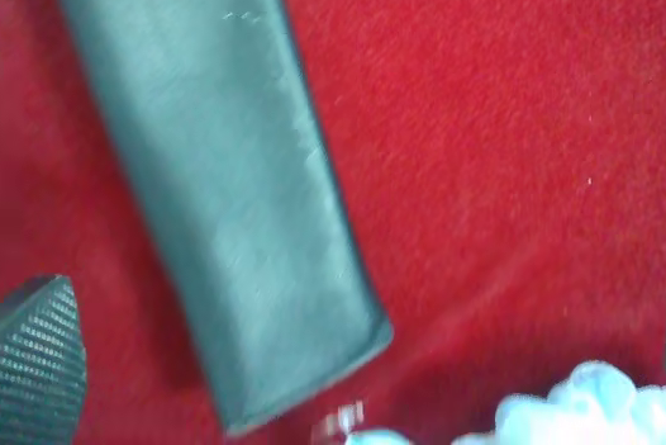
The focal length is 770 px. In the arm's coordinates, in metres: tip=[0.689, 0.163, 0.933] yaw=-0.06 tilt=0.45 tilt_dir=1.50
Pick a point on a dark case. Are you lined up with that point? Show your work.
Dark case: at (172, 1)
Spot straight below the gripper: (359, 231)
Error right in the image ≈ -0.059 m
Error up in the image ≈ 0.080 m
Image right, in the arm's axes = (cos(yaw), sin(yaw)) = (cos(-0.06), sin(-0.06)) = (0.998, -0.060)
Image up, in the arm's axes = (-sin(yaw), cos(yaw)) = (0.060, 0.998)
Move = error right × image right + error up × image up = -0.059 × (0.998, -0.060) + 0.080 × (0.060, 0.998) = (-0.054, 0.083) m
Target = tip + move = (0.689, 0.163) + (-0.054, 0.083) = (0.635, 0.246) m
Distance to move = √((-0.054)² + 0.083²) = 0.099 m
Lined up (within 0.02 m)? 0.099 ≥ 0.02, so no
